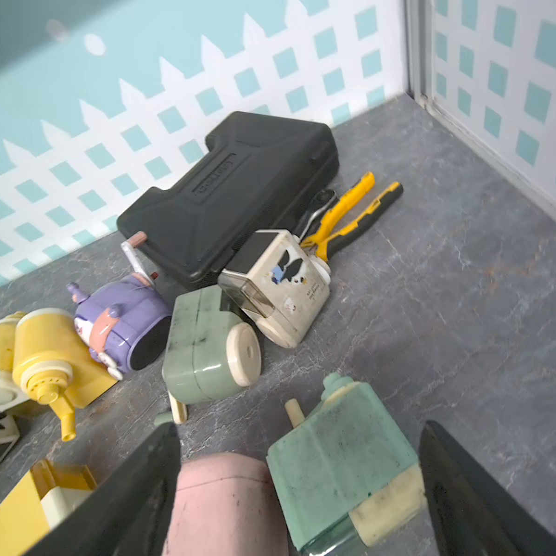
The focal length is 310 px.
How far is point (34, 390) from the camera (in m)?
0.261
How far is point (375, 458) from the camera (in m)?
0.171
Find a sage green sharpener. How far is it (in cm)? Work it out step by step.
Location: (344, 464)
Endpoints: (281, 507), (398, 428)
Apparent size = sqrt((398 - 281)^2 + (507 - 428)^2) = 141 px
Actual size: about 7.7 cm
Distance = focal length * actual size / apparent size = 310 * 7.7 / 141 = 16.9 cm
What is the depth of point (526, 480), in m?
0.189
